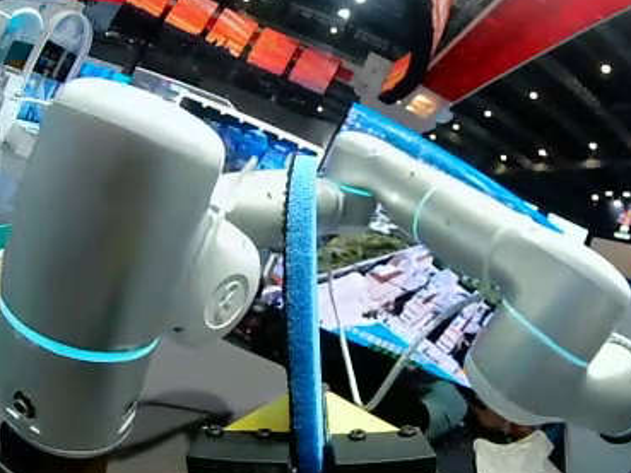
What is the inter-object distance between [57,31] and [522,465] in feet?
24.137

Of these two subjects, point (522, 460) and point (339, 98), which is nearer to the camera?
point (522, 460)

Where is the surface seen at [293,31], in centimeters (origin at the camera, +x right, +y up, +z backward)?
(-47.7, 422.6, -658.9)

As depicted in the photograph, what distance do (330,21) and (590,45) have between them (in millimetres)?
4779

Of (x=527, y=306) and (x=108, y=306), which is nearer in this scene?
(x=108, y=306)

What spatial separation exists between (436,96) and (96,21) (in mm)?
7165

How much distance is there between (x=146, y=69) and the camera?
6198 mm

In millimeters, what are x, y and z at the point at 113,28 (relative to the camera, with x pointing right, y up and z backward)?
(-4094, 4314, -5632)

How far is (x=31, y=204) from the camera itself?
11.2cm

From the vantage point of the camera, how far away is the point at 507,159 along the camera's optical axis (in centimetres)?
727.2

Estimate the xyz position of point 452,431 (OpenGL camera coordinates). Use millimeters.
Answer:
(1118, -1582, -2501)

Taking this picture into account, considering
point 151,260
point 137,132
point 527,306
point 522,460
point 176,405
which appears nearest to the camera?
point 137,132

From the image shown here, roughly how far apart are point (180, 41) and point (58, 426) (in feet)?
25.563

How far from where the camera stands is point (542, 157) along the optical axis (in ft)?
22.661

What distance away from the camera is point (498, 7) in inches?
148.63

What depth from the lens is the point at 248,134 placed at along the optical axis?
22.442 ft

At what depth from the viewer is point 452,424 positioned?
2.279m

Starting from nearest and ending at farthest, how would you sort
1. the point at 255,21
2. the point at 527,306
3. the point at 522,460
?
the point at 527,306, the point at 522,460, the point at 255,21

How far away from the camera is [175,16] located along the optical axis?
6026 millimetres

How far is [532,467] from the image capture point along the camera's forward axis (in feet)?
4.549

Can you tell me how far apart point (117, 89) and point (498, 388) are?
364mm

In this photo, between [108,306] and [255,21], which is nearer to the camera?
[108,306]

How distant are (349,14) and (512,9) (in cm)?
309.7
